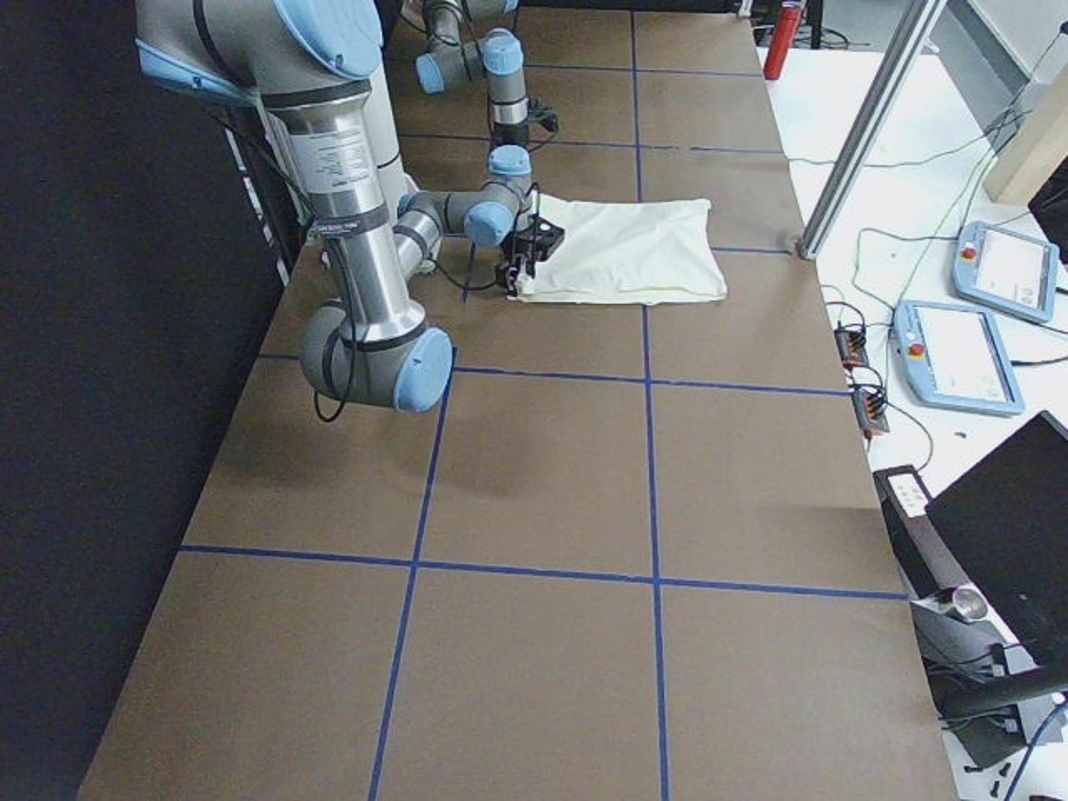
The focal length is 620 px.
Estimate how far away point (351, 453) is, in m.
1.140
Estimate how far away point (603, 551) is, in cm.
103.4
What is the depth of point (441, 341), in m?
0.834
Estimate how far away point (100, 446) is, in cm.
89.1
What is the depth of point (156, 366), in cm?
100.5
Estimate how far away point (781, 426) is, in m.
1.178
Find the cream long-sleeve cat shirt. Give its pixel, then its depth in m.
(611, 249), 1.450 m
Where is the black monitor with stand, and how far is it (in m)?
(1005, 519), 0.867 m
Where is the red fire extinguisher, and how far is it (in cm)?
(786, 25), 195.6 cm
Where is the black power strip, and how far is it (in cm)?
(870, 403), 128.5 cm
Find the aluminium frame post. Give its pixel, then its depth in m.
(915, 29), 1.017 m
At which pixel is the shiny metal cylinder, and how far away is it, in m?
(967, 603), 1.063 m
